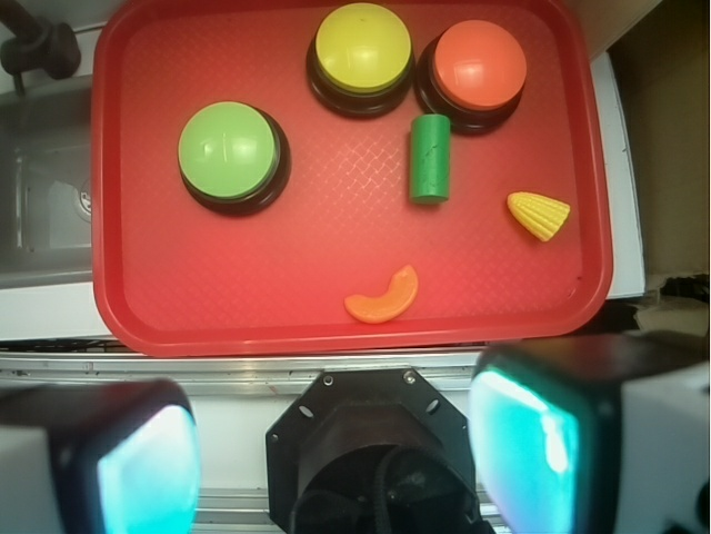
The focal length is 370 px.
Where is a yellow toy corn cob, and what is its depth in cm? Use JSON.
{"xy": [539, 215], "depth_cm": 27.2}
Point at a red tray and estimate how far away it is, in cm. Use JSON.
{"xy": [312, 234], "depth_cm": 29.1}
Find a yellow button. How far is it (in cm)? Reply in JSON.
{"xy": [363, 50], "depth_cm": 26.3}
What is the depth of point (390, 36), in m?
0.263
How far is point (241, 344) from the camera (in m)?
0.277
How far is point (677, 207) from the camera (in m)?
0.270
